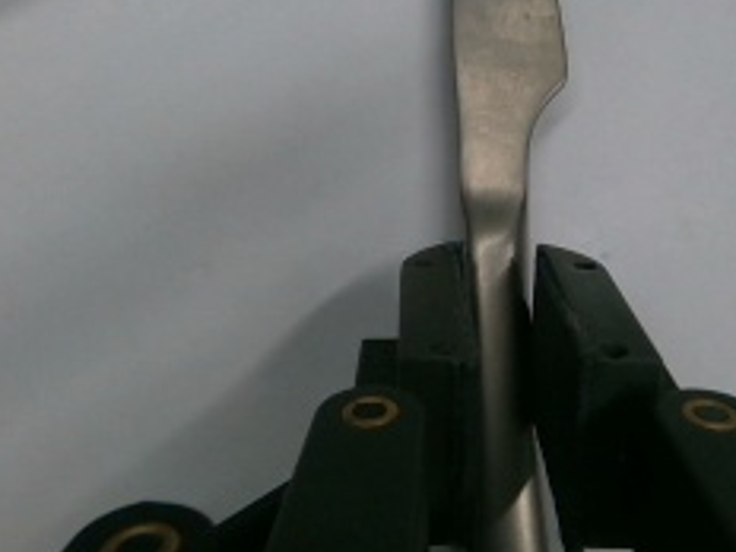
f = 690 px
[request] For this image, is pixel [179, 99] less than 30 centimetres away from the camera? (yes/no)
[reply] yes
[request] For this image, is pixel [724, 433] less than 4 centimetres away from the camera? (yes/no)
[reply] no
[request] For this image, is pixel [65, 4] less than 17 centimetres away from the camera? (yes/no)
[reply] yes
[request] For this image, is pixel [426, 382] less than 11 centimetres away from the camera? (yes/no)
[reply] yes
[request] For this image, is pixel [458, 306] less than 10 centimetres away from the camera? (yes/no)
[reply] yes
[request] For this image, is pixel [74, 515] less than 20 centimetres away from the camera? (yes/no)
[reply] yes
